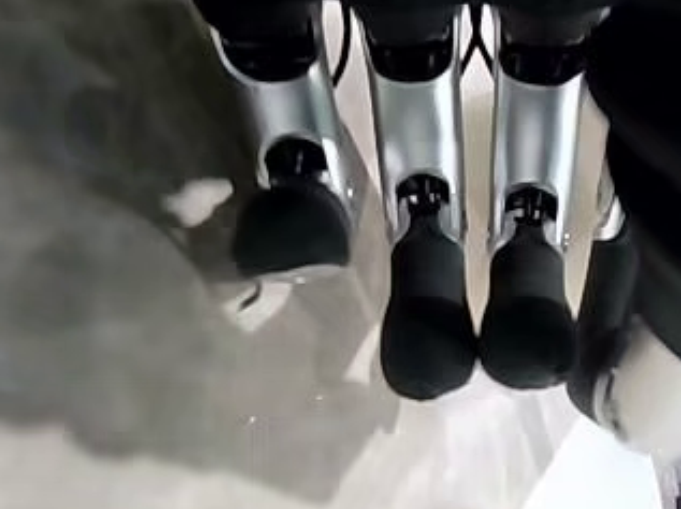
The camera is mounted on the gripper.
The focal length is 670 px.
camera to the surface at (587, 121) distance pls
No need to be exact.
about 0.14 m

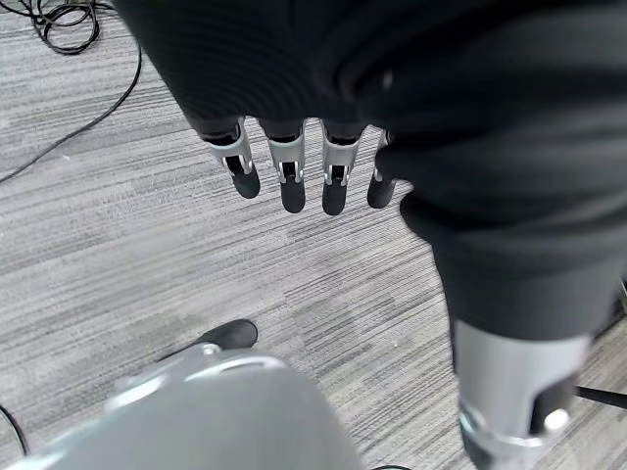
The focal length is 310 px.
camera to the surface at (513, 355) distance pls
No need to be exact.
about 0.07 m

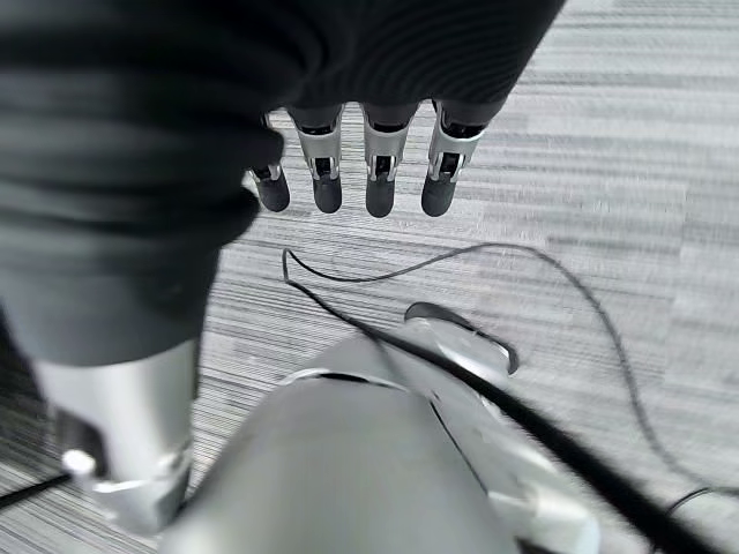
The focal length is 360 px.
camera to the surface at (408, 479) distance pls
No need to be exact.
about 0.13 m

